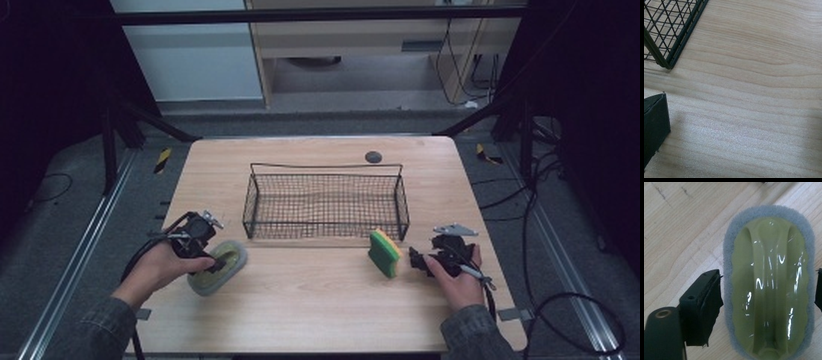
the oval scrubber at (769, 252) to pixel (702, 217) straight line: 9.7 cm
front-most of pixel (678, 318), pixel (786, 250): pixel (678, 318)
depth of the oval scrubber at (769, 252): 10.6 cm
depth margin pixel (742, 209) over pixel (756, 239): 5.3 cm
closer one (pixel (702, 217), pixel (801, 279)): pixel (801, 279)
pixel (705, 235) camera range: 17.2 cm
